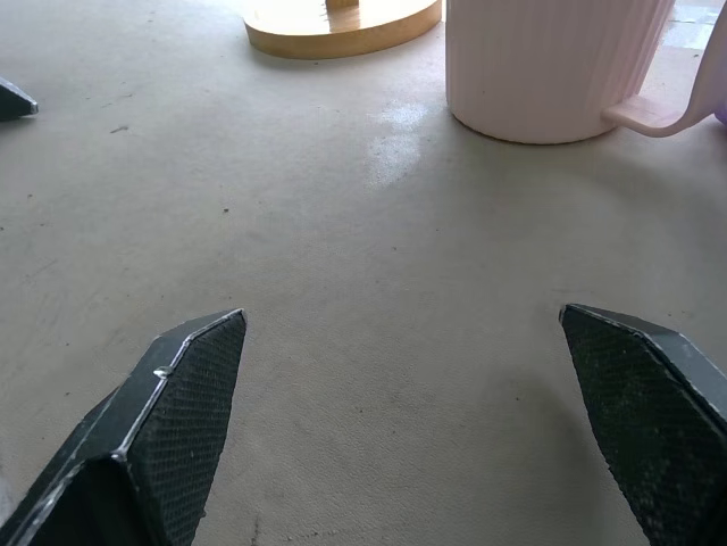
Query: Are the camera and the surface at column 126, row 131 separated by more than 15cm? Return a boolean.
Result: true
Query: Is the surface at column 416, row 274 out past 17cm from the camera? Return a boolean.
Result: false
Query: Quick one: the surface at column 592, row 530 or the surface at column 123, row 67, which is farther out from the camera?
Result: the surface at column 123, row 67
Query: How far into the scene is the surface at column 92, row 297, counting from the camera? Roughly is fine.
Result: 14cm
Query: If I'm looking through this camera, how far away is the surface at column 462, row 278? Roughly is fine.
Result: 12cm
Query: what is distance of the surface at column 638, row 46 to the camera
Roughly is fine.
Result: 14cm
